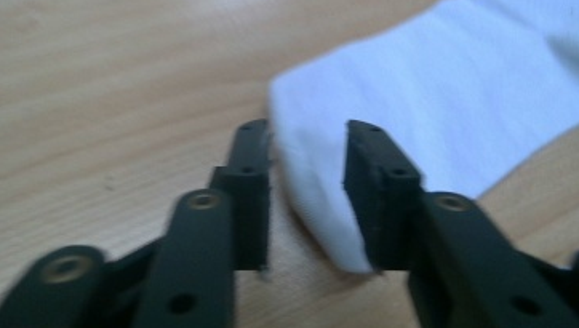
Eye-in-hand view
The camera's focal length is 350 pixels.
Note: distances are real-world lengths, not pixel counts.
**Please determine how far apart pixel (x=191, y=39) and pixel (x=90, y=154) are.**
about 0.067 meters

**Tell me the distance from the camera to pixel (x=435, y=104).**
about 0.148 meters

**How much distance lies between pixel (x=464, y=141) and pixel (x=555, y=224), point to point?**
about 0.046 meters

**How far is pixel (x=247, y=56) located from pixel (x=119, y=103)?**
about 0.058 meters

**which one closer to camera, pixel (x=555, y=224) or pixel (x=191, y=39)?**
pixel (x=555, y=224)

**please estimate depth for pixel (x=90, y=154)**
about 0.132 meters

